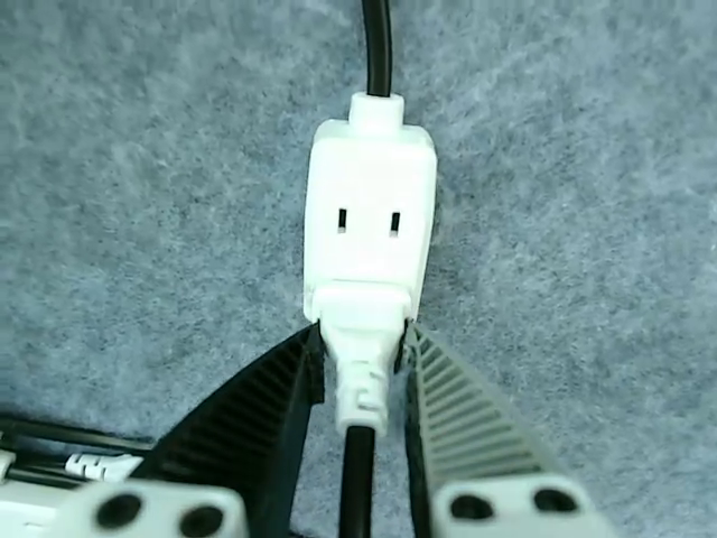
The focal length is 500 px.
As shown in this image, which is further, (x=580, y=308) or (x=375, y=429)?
(x=580, y=308)

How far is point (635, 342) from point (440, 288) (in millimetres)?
75

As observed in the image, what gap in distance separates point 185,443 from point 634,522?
22.7 cm

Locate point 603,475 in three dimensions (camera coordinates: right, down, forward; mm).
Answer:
(105, 87, 217)

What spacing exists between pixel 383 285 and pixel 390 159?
3.2 cm

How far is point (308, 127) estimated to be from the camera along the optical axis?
0.160m

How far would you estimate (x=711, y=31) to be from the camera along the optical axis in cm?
14.0

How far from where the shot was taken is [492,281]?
0.177 metres

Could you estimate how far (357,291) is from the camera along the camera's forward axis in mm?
131

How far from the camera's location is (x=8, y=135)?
16.2 centimetres

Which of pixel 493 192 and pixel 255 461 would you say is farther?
pixel 493 192

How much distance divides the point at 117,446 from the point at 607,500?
0.213 meters

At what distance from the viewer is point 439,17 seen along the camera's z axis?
0.466 feet

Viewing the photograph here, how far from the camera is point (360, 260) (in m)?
0.133

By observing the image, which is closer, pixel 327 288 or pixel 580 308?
pixel 327 288

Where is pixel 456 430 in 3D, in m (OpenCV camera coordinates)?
(0.018, 0.029, 0.091)

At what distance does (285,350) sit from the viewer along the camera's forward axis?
120mm

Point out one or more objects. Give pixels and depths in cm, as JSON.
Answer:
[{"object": "white plug", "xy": [359, 376], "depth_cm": 12.0}, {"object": "socket block", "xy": [370, 214], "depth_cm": 13.0}]
